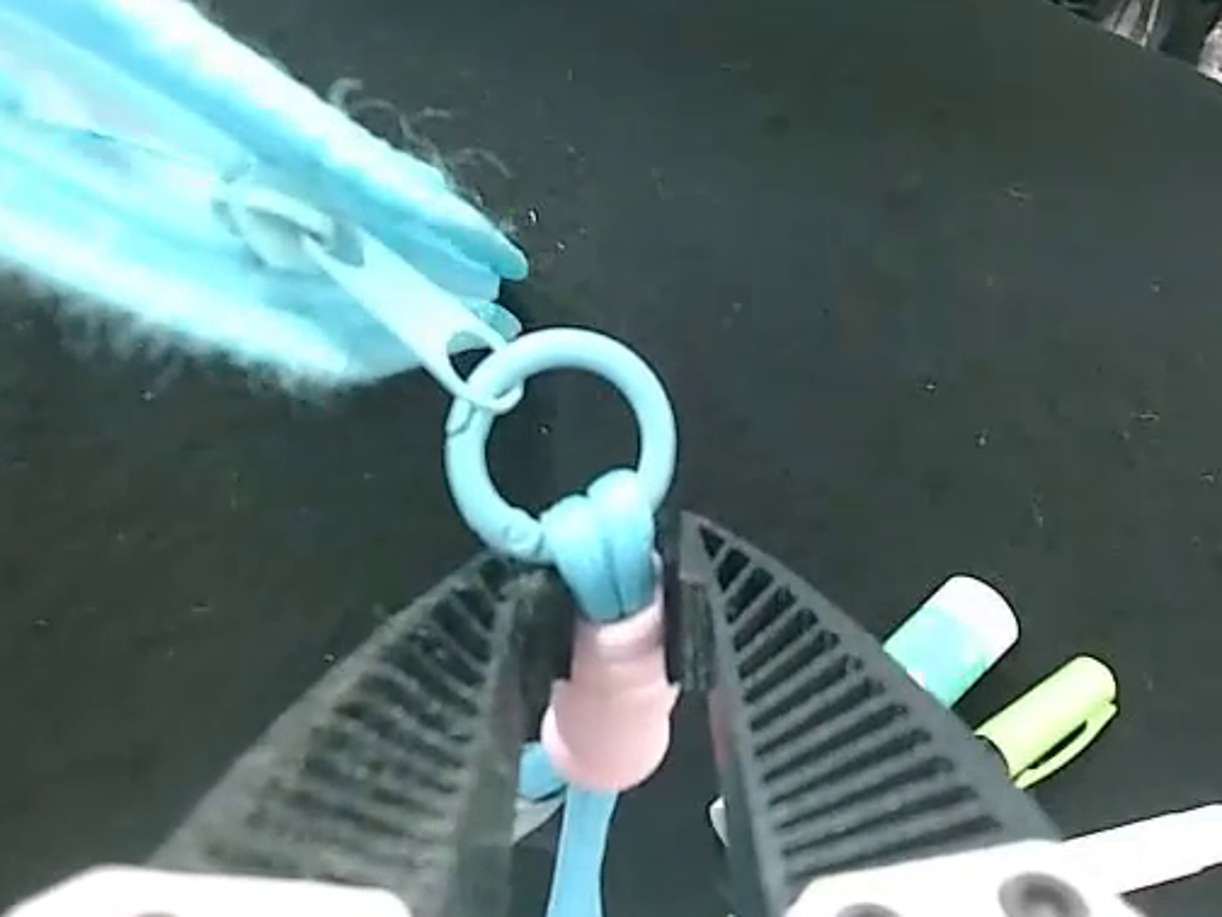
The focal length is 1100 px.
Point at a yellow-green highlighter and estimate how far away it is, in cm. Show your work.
Pixel: (1048, 716)
Endpoints: (1034, 688), (1081, 753)
Size in pixels = sqrt((1081 - 1034)^2 + (753 - 688)^2) = 80 px
Real size: about 1.8 cm
Depth = focal length * real size / size in pixels = 1100 * 1.8 / 80 = 24.8 cm
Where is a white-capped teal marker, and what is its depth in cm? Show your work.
Pixel: (949, 631)
Endpoints: (923, 604), (988, 669)
Size in pixels = sqrt((988 - 923)^2 + (669 - 604)^2) = 92 px
Real size: about 1.9 cm
Depth = focal length * real size / size in pixels = 1100 * 1.9 / 92 = 22.7 cm
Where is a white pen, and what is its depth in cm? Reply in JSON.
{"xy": [1152, 847], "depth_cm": 23.2}
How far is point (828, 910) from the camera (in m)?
0.08
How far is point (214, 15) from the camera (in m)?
0.31
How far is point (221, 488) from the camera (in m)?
0.24
